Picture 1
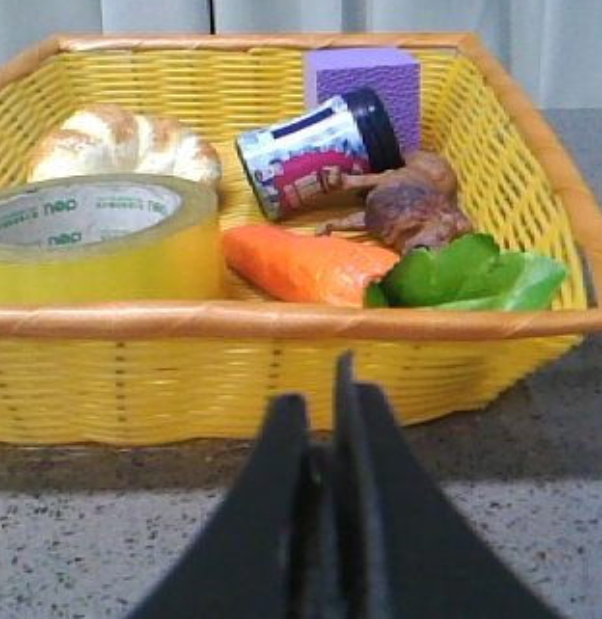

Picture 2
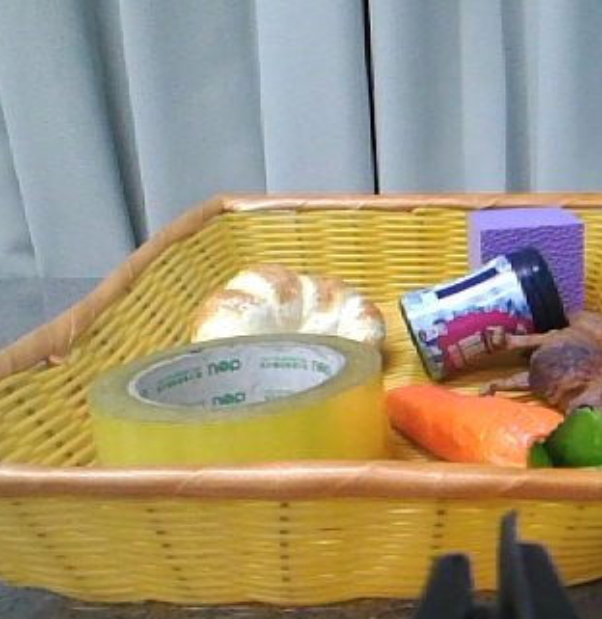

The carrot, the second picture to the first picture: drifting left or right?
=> left
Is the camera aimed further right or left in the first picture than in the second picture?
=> right
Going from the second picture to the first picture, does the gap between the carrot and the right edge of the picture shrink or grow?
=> grow
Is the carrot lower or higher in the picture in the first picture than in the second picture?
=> higher
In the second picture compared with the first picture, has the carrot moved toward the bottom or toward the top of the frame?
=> toward the bottom
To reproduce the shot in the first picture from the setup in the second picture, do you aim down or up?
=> down
